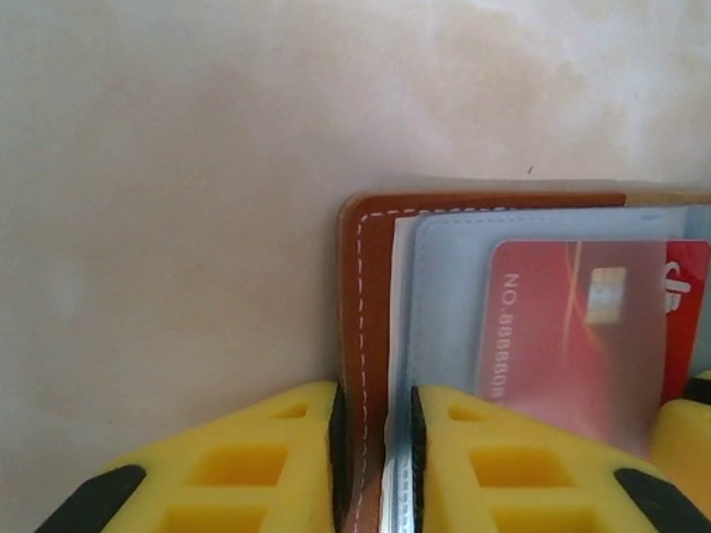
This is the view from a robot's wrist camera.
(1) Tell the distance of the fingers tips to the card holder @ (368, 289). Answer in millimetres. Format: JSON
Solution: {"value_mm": 23}
